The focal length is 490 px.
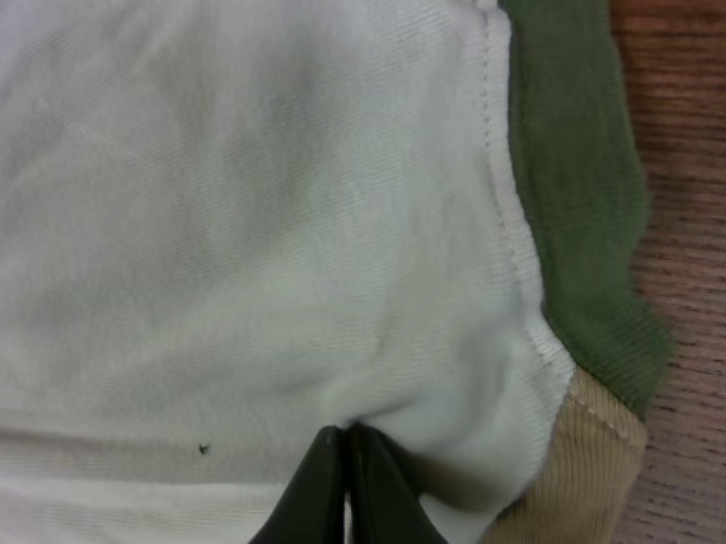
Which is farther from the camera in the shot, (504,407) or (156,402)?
(156,402)

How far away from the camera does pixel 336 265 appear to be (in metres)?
0.10

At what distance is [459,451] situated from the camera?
0.09 m

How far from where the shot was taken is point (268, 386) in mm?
100

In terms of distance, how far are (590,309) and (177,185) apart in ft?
0.27

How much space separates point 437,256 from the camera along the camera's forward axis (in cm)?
8.9

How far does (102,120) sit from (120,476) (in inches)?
3.13

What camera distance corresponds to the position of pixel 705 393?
0.281ft

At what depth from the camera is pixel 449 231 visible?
87 mm

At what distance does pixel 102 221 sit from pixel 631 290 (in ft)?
0.34

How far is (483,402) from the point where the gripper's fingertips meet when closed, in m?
0.03

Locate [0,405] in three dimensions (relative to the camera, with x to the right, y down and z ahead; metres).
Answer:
(-0.087, 0.032, 0.116)

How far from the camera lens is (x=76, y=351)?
0.11 m

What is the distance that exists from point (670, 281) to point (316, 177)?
0.215 ft

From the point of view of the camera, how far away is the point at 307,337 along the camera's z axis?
0.10 metres

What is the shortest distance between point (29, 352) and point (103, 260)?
3.0 centimetres

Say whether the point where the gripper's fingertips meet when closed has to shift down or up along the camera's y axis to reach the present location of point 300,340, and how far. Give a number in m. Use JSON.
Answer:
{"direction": "up", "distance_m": 0.021}

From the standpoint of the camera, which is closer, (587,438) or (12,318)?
(587,438)

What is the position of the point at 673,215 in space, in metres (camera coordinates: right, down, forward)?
(0.053, -0.010, 0.083)

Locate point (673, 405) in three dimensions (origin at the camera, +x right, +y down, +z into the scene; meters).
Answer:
(0.055, 0.024, 0.087)

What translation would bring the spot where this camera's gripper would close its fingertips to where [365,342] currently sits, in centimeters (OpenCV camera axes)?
(0.2, -2.1, -0.1)

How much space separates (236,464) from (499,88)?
0.09 meters

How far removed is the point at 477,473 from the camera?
0.291ft

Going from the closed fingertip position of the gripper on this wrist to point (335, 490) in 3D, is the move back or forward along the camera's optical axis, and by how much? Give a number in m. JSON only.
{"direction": "back", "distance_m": 0.027}
